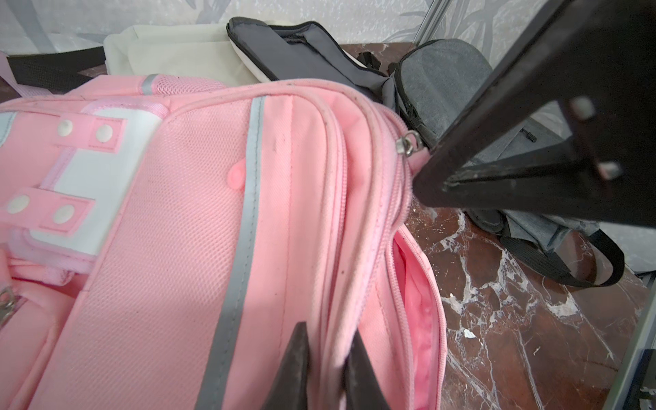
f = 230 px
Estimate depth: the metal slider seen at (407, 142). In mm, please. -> 103 millimetres
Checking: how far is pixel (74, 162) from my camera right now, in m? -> 0.155 metres
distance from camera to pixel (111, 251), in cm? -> 12.7 centimetres
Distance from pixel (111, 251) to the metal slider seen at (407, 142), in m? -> 0.165 metres
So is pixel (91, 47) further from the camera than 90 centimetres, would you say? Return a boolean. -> False
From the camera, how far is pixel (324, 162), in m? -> 0.100 metres
